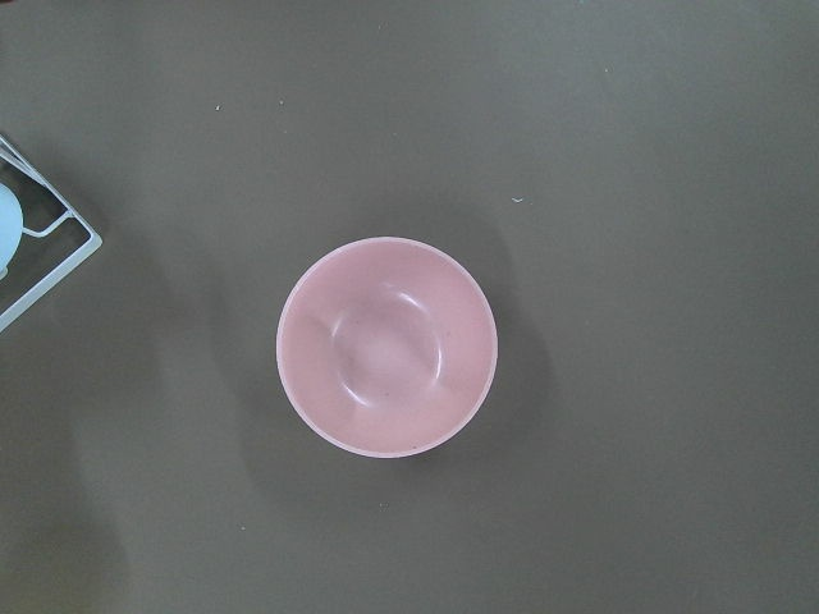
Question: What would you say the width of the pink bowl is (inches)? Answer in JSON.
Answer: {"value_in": 5.2}

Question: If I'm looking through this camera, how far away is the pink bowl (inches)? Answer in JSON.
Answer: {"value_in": 16.3}

